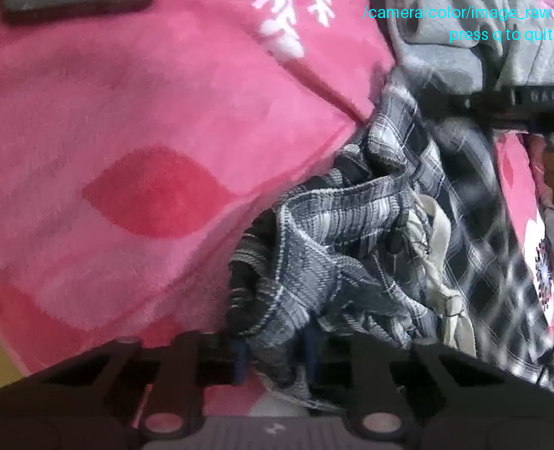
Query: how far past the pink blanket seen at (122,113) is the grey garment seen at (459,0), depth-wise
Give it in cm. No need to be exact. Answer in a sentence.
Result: Along the optical axis, the grey garment seen at (459,0) lies beyond the pink blanket seen at (122,113) by 14 cm.
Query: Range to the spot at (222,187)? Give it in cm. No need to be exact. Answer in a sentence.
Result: In camera coordinates, the spot at (222,187) has a depth of 16 cm.
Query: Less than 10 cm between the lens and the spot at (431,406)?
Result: Yep.
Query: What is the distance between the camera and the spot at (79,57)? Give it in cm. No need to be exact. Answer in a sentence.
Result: The spot at (79,57) lies at roughly 13 cm from the camera.
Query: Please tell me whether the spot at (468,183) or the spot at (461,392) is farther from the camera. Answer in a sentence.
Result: Comparing the spot at (461,392) and the spot at (468,183), the more distant object is the spot at (468,183).
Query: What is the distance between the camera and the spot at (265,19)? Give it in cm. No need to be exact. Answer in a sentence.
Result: The camera is separated from the spot at (265,19) by 19 cm.
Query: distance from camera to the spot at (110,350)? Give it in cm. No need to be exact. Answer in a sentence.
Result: Looking through the camera, the spot at (110,350) is about 8 cm away.
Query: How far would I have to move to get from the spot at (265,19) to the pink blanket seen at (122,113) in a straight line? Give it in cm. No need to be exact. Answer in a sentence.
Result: The straight-line distance between the spot at (265,19) and the pink blanket seen at (122,113) is 11 cm.
